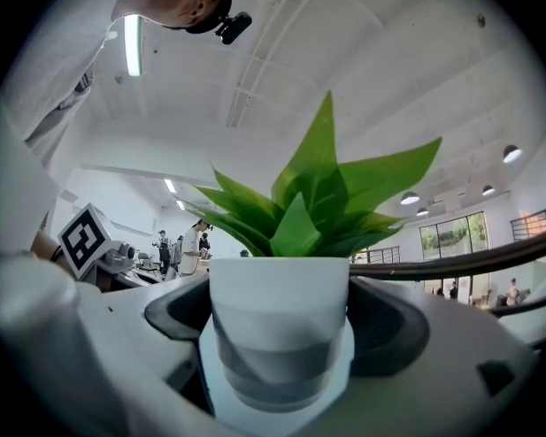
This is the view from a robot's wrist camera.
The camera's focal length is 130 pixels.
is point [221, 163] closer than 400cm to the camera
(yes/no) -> Yes.
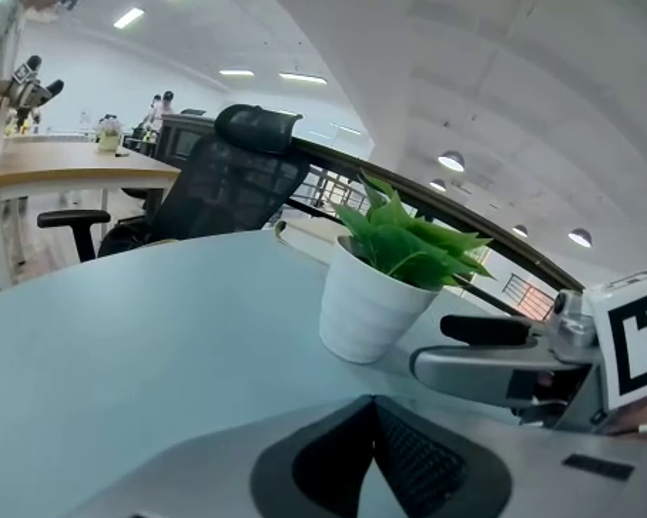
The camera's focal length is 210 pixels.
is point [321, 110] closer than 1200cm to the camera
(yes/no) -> Yes.
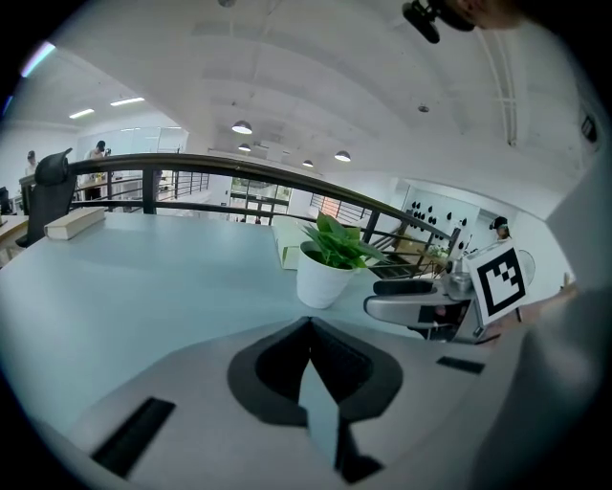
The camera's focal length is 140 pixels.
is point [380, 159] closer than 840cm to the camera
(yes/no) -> Yes.
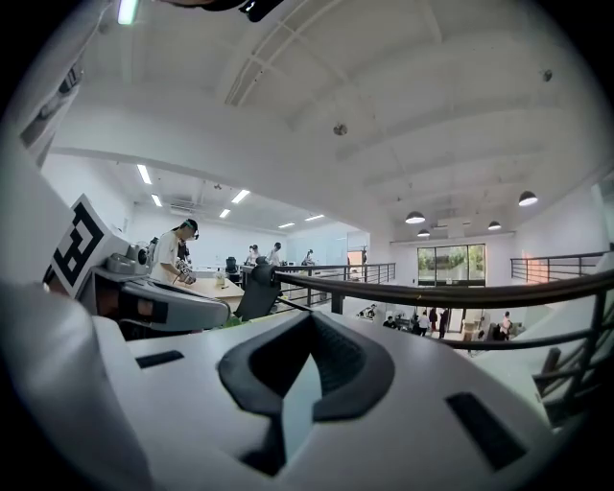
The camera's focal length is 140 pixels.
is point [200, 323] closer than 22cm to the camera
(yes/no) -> Yes.
